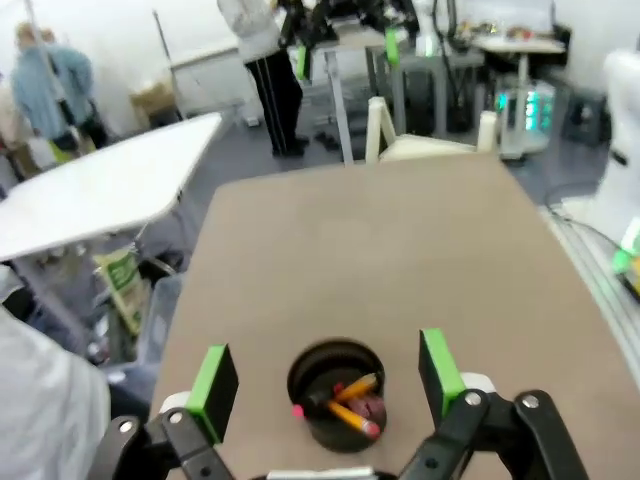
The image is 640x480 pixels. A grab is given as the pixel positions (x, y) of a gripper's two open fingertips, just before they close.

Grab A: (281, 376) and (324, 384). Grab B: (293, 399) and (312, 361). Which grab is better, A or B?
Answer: A

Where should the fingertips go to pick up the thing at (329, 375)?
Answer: [[288, 403], [390, 401]]

